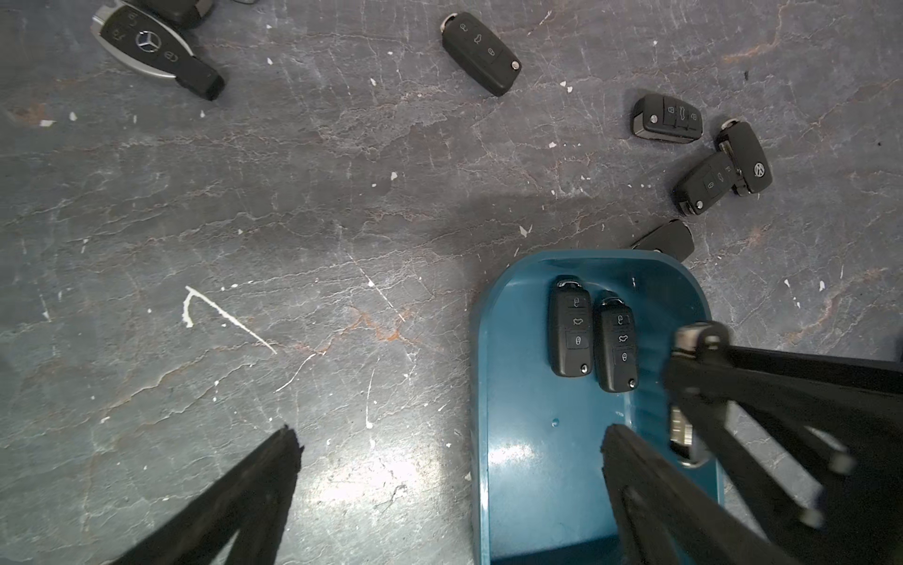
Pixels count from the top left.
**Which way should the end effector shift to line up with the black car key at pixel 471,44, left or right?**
right

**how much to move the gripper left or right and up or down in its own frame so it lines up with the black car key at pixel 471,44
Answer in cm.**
right 1.6 and up 12.3

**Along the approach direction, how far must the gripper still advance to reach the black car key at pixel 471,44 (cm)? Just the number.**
22.7

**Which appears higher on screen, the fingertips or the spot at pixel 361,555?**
the fingertips

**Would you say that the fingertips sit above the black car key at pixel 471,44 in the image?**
no

